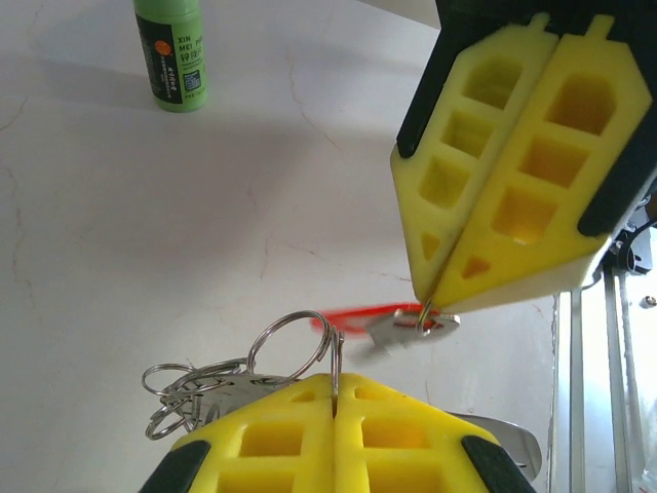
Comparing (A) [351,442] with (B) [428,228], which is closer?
(A) [351,442]

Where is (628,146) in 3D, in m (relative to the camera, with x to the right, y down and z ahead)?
(0.054, -0.018, 0.072)

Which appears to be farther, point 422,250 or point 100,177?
point 100,177

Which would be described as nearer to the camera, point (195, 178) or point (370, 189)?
point (195, 178)

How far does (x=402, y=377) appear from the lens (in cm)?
26.4

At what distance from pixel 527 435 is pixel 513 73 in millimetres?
242

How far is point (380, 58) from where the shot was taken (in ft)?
1.63

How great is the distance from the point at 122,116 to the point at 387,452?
1.273ft

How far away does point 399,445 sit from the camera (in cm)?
7.3

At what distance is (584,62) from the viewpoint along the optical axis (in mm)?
76

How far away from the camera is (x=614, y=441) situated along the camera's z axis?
26.1cm

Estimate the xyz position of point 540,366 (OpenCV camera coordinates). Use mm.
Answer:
(150, 85, 284)

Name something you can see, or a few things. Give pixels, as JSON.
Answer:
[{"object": "red-headed key", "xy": [404, 329]}]

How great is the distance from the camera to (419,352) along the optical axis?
0.903 feet

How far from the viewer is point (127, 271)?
276 millimetres

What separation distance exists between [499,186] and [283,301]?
0.21 m

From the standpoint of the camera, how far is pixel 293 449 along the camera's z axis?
0.07m

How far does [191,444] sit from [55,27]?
52.2 cm
